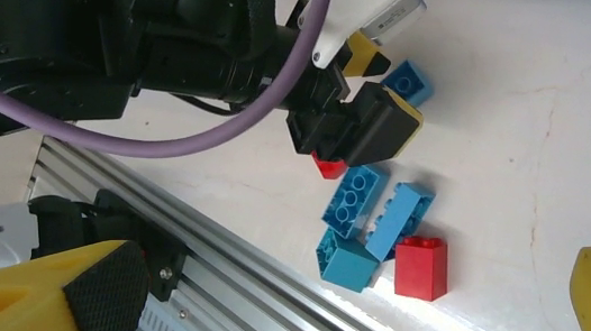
If the gripper pushed the red lego @ x=421, y=257 sideways away from itself, which way would the red lego @ x=421, y=257 slide, right or left, from the camera's view?
Right.
To centre the red lego @ x=421, y=257 by trimming the frame, which side should I trim, right or left?
Left.
